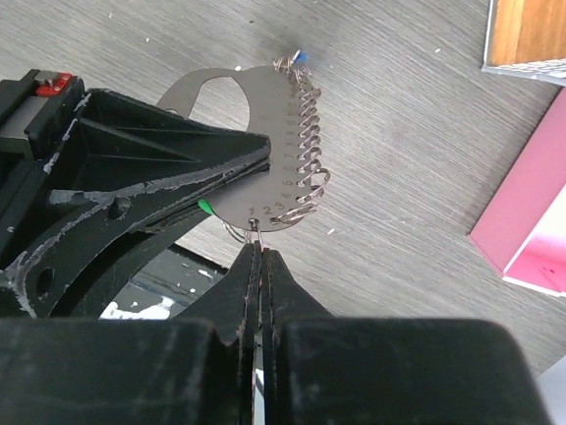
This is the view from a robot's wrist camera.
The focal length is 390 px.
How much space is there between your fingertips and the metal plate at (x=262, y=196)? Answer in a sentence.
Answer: The straight-line distance between the gripper tips and the metal plate at (x=262, y=196) is 30 mm.
